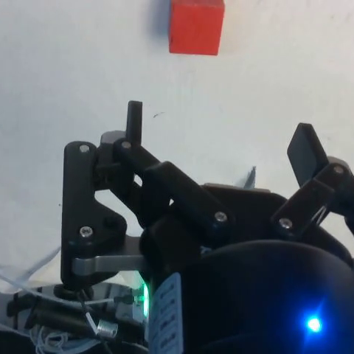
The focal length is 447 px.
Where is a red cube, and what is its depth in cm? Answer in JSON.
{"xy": [197, 27], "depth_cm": 43.0}
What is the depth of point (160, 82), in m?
0.526
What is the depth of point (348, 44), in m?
0.499
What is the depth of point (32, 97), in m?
0.538
